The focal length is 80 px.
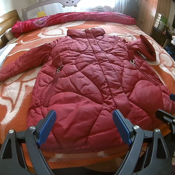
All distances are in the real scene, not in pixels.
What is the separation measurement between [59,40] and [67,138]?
0.43 meters

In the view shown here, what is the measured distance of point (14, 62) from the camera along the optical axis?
321 mm

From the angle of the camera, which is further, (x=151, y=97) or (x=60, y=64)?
(x=60, y=64)

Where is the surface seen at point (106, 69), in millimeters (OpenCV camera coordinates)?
(62, -59, 261)

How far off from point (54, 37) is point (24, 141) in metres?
0.65

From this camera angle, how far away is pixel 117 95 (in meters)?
0.21

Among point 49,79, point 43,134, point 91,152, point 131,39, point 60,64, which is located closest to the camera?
point 43,134

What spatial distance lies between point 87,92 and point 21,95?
245mm

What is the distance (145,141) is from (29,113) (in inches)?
9.22

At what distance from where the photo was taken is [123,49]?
349 millimetres

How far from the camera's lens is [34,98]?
188 mm

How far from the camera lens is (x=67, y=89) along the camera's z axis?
21.3 cm

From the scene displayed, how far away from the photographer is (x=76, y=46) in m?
0.34

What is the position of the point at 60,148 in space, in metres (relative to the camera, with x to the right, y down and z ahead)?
(-0.055, 0.127, 0.132)

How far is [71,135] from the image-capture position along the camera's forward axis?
141 mm

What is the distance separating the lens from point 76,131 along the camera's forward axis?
0.15m

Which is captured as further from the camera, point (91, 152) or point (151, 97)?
point (151, 97)

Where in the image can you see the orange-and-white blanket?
[11, 94]
